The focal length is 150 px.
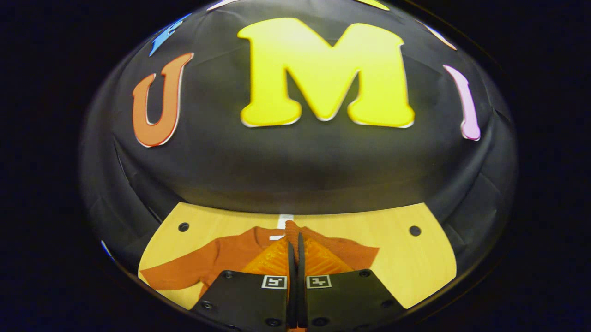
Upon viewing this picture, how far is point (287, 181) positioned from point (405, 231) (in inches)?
17.94

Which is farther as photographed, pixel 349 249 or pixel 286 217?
pixel 286 217

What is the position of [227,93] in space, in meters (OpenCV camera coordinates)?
(-0.137, -0.171, 0.234)

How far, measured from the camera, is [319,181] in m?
0.346

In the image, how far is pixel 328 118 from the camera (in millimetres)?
251

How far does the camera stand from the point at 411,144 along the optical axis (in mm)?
263

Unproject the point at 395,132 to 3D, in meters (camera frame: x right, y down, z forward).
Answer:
(0.210, -0.090, 0.251)

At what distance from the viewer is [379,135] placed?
0.851 ft

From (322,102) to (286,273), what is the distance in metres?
0.274

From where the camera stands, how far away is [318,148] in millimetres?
287

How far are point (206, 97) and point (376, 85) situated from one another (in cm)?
34.4

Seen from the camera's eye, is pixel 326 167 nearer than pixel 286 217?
Yes

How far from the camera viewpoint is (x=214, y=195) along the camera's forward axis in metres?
0.415

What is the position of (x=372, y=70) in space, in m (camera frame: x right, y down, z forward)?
(0.142, -0.210, 0.186)

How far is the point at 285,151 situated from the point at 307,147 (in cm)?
4.6

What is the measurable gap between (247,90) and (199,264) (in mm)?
536

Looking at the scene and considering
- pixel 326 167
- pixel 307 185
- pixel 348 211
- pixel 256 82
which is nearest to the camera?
pixel 256 82

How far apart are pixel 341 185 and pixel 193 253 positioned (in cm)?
52.2

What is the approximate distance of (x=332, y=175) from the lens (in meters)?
0.332

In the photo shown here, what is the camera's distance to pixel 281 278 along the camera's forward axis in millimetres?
64

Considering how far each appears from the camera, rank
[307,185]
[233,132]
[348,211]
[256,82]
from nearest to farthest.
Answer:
[256,82]
[233,132]
[307,185]
[348,211]

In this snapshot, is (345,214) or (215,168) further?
(345,214)

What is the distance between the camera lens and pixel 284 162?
0.311 m
